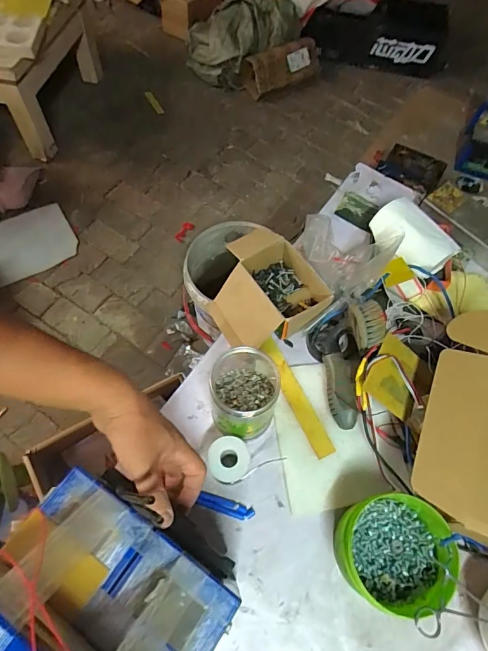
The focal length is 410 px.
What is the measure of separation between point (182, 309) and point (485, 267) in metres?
0.986

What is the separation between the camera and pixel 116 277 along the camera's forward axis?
58.40 inches

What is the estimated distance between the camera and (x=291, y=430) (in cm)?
55.9

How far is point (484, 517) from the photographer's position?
1.490 ft

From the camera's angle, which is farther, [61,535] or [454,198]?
[454,198]

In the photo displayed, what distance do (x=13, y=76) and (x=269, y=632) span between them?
5.954ft

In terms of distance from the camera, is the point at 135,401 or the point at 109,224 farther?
the point at 109,224

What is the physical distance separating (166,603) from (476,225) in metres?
0.696

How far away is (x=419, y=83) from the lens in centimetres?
203.0

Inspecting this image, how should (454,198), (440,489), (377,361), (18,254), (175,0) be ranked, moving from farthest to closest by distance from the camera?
(175,0) → (18,254) → (454,198) → (377,361) → (440,489)

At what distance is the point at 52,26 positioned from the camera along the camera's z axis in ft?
4.488

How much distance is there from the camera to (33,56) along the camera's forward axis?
1438 mm

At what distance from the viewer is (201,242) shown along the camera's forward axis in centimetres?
120.4

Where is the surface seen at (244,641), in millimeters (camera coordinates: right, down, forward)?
(0, 357, 460)

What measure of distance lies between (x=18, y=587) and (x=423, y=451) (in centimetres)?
41.9

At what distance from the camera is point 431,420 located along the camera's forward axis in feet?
1.633

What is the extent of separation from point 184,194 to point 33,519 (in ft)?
4.823

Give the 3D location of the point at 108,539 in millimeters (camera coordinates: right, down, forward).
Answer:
(-123, 194, 370)

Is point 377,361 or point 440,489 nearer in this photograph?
point 440,489

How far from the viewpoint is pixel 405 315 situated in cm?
64.7

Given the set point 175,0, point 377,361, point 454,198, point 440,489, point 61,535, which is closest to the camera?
point 61,535

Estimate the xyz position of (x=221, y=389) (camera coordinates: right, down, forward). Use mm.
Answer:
(-29, 83, 524)

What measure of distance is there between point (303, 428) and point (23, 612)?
1.198ft
